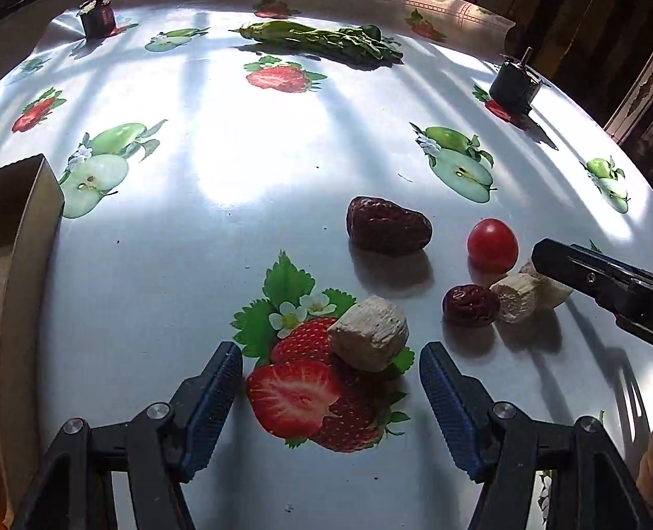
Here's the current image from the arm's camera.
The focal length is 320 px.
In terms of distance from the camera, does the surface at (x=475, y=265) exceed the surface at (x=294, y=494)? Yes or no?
yes
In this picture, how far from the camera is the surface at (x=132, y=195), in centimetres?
15.9
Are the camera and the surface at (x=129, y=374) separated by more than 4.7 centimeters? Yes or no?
yes
